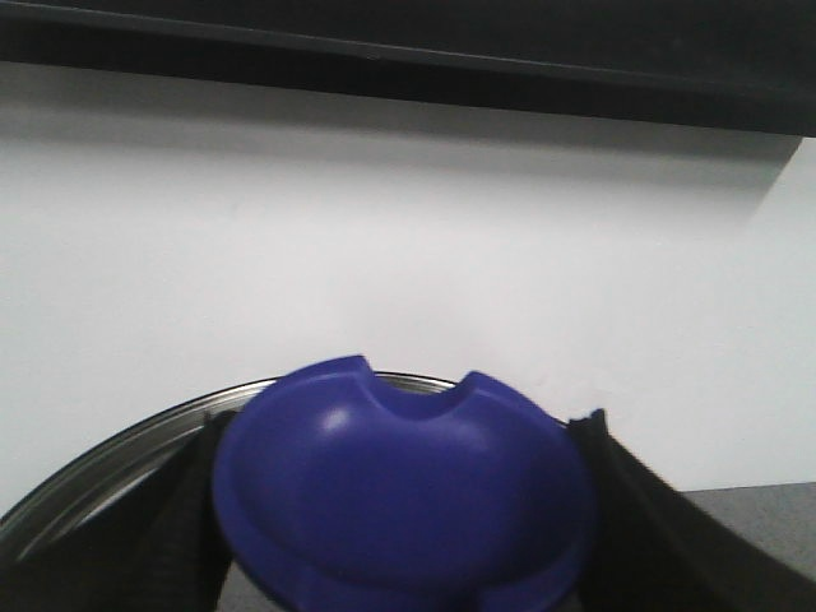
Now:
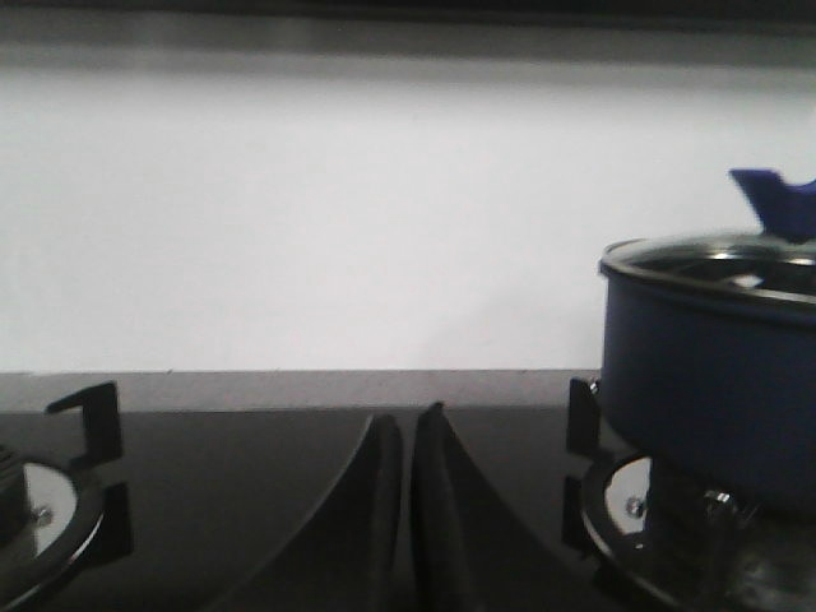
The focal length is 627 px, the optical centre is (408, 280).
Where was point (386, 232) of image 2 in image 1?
[190, 362]
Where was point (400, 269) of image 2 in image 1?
hidden
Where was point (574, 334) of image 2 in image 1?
hidden
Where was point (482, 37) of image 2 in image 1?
[335, 105]
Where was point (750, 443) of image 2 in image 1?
out of view
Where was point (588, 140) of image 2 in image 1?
[475, 248]
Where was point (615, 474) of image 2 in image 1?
out of view
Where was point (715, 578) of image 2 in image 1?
out of view
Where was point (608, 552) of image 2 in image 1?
out of view
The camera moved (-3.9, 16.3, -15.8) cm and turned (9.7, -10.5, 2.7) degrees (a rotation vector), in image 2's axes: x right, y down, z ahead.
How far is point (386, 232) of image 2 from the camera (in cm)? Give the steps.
Match in image 1: (190, 362)
Lens distortion: small
With the camera's turn undone = (190, 362) rotated by (-9.7, 10.5, -2.7) degrees = (313, 475)
Disparity in y = 475 - 232 = 243 px
Pixels from centre = 475 - 280 = 195 px
Depth = (focal length × move down - pixels from centre × move ahead) / disparity = (627 × 16.3 - 195 × (-15.8)) / 243 = (10220.1 - (-3081)) / 243 = 13301.1 / 243 = 54.7 cm
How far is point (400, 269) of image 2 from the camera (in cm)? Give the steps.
Match in image 1: hidden, so can't triangulate
Estimated depth ≈ 55.6 cm
